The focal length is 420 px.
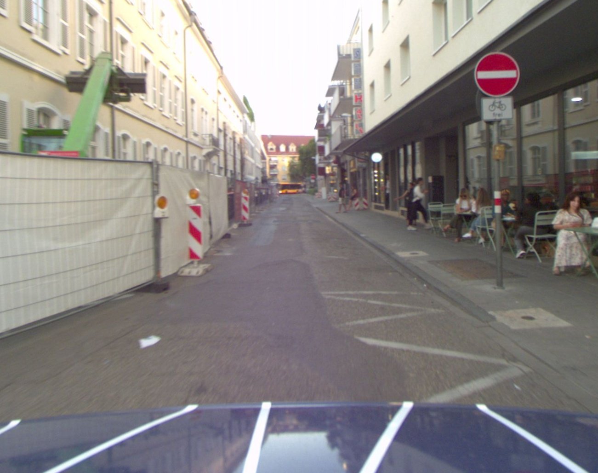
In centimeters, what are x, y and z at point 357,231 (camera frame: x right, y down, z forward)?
(202, -25, 1542)

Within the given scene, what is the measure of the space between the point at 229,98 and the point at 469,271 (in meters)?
43.9

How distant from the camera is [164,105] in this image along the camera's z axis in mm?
21976

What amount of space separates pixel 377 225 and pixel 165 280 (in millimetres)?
11631

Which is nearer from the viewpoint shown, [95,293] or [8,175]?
[8,175]

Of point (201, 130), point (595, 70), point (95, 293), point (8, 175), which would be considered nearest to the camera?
point (8, 175)

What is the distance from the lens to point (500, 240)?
867 centimetres

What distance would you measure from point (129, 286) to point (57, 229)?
1509 mm

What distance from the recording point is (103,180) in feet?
16.8

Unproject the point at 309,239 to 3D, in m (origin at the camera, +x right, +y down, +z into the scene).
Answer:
(0.25, 0.05, 13.53)

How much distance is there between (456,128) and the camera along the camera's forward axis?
39.8 feet

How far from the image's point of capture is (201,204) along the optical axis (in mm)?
8861

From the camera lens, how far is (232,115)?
49.9 m

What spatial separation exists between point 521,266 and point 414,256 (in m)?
2.21

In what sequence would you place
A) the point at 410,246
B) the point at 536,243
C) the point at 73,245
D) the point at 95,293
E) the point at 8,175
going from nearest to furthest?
the point at 8,175, the point at 73,245, the point at 95,293, the point at 536,243, the point at 410,246

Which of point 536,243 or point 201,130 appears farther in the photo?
point 201,130

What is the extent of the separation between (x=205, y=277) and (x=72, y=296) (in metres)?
3.13

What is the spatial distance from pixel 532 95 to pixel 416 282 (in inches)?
175

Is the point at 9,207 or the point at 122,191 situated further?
the point at 122,191

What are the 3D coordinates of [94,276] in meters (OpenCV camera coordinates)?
(-2.56, 0.49, 5.06)

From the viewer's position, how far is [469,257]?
916 centimetres

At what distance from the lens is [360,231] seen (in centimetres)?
1543

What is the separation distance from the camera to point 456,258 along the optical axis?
9194 mm
